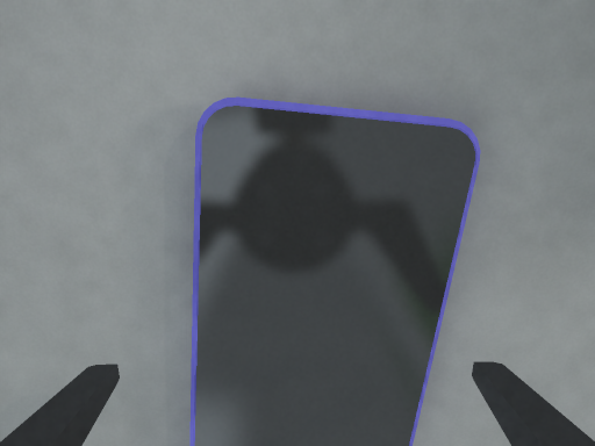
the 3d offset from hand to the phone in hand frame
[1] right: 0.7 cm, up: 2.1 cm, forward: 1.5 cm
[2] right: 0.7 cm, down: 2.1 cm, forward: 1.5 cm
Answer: [1]
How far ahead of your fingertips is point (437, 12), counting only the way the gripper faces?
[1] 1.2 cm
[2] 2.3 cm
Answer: [2]
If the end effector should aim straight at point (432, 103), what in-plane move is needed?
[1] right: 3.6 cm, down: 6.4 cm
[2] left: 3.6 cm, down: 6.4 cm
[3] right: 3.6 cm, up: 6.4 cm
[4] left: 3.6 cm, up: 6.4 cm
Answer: [3]
